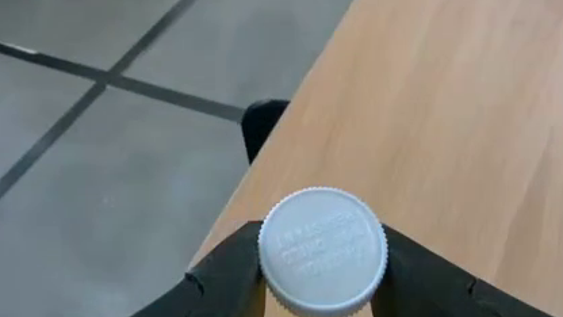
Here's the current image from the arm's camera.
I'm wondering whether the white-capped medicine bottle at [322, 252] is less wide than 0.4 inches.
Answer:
No
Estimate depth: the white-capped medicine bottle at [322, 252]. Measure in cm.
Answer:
8.7
